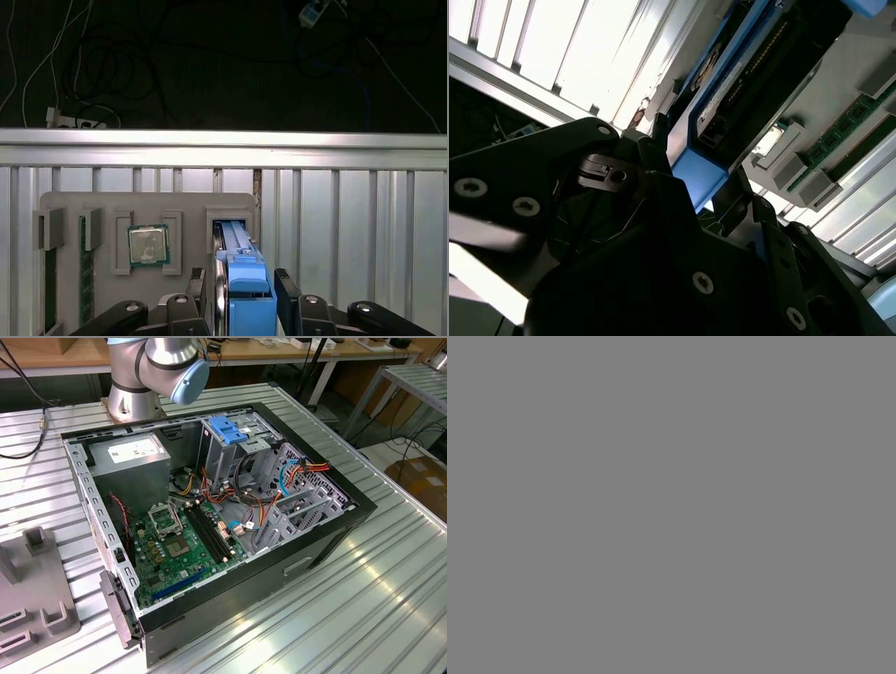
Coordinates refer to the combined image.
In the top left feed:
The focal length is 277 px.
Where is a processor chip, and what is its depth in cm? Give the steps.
Pixel: (148, 245)
Endpoints: (129, 247), (167, 244)
Size in the image = √((167 − 129)² + (247 − 244)²) = 38 px
True size ≈ 3.6 cm
Depth = focal length × true size ÷ size in the image = 277 × 3.6 ÷ 38 = 26.2 cm
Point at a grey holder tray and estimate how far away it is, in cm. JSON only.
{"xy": [189, 203], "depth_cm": 26.8}
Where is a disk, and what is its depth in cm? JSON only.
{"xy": [240, 276], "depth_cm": 11.9}
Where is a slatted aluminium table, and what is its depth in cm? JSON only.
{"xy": [350, 230], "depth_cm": 28.2}
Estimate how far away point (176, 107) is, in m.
1.101
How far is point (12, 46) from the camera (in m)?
1.096
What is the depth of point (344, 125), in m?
1.137
